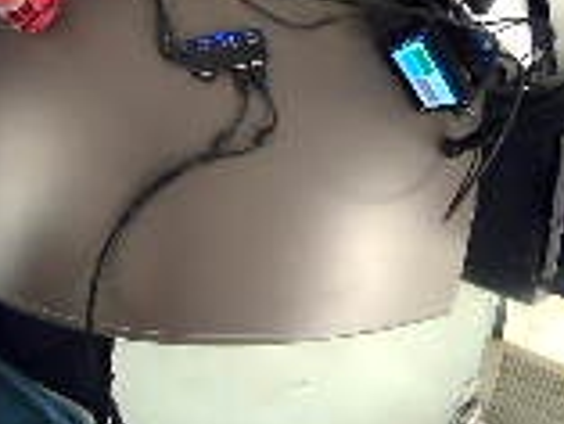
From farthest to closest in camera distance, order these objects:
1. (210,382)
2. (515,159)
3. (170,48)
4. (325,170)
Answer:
(210,382) > (515,159) > (325,170) > (170,48)

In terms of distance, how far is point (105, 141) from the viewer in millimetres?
264

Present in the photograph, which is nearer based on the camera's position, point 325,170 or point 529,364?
point 325,170

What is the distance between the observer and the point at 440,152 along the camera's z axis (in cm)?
38.6

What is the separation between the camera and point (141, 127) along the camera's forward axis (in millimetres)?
273

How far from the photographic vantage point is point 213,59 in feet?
0.868

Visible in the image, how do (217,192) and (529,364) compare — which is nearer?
(217,192)

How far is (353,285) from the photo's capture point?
383 mm

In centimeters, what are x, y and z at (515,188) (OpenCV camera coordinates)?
(59.5, -3.6, 53.6)

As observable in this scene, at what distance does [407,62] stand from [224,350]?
124.6 cm

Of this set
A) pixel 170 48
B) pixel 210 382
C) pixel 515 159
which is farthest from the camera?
pixel 210 382

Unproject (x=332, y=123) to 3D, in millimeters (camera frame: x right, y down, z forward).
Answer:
(62, -112, 330)

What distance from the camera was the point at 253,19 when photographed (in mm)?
277

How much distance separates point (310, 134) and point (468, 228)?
361mm

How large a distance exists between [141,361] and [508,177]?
151.8cm

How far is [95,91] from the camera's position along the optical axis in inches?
9.82

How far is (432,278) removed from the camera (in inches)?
16.93

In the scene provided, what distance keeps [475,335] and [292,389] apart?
136.0 cm

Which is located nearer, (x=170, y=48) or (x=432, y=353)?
(x=170, y=48)

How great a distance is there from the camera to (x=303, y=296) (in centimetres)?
36.2

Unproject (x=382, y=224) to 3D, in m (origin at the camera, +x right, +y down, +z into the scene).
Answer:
(0.144, 0.021, 0.379)

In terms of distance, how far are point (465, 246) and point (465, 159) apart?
0.167 m

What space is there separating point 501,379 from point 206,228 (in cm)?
263.2
